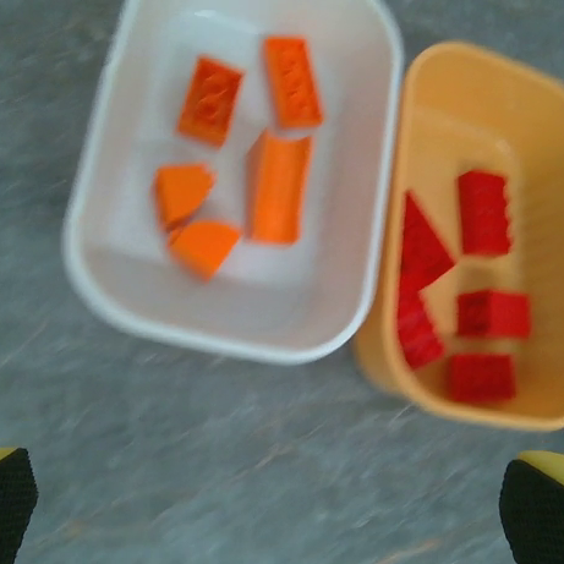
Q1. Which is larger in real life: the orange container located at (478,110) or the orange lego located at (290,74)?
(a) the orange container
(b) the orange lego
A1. (a)

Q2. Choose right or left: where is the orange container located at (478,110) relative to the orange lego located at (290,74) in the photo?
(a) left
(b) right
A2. (b)

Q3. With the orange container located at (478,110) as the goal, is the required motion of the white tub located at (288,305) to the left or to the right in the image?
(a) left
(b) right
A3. (b)

